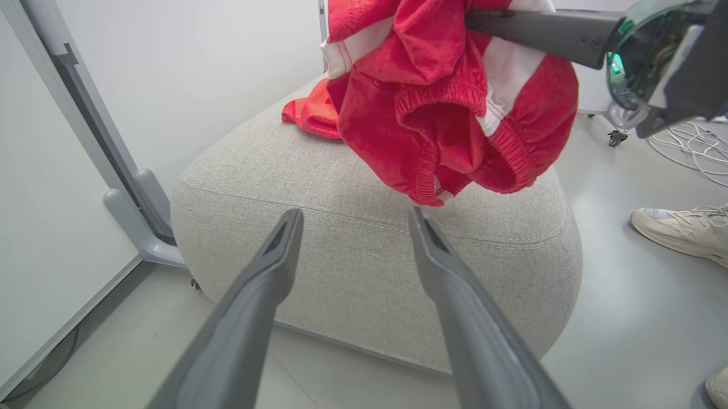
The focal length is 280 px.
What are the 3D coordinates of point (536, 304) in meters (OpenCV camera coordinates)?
(0.170, 0.107, 0.270)

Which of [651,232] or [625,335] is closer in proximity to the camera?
[625,335]

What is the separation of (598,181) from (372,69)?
103.7 centimetres

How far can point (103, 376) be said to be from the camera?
1.575ft

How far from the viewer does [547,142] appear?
0.177 metres

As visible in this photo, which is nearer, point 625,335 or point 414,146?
point 414,146

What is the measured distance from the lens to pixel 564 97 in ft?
0.525

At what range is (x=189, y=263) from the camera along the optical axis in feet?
1.434

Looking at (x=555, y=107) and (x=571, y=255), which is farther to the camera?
(x=571, y=255)

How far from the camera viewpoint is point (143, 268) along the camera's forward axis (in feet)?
2.240

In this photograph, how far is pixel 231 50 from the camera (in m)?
0.805

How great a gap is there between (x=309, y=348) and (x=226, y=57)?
79.7cm

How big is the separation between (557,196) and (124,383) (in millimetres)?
751

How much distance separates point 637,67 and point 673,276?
2.514 ft

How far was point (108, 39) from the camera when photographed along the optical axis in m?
0.495

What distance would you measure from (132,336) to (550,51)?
0.788m

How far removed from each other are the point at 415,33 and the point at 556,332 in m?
0.333

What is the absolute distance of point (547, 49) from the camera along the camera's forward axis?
146 mm

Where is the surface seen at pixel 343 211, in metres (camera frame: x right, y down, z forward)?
(-0.023, 0.017, 0.310)

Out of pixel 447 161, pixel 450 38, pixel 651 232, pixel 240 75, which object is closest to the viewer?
pixel 450 38

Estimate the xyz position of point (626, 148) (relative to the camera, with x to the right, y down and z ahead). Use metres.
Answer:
(1.028, -0.187, 1.050)

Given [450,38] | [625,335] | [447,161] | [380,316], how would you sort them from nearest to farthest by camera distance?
[450,38] → [447,161] → [380,316] → [625,335]

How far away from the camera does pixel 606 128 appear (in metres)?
1.189
